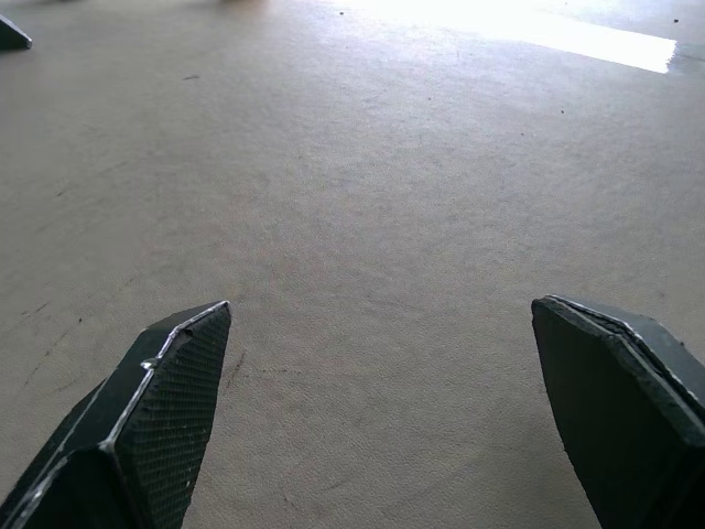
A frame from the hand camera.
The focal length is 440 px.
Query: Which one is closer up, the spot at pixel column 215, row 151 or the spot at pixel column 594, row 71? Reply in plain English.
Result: Closer: the spot at pixel column 215, row 151
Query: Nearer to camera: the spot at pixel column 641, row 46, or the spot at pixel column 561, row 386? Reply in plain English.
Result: The spot at pixel column 561, row 386 is closest.
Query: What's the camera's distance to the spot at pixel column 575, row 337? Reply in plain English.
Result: 80 mm from the camera.
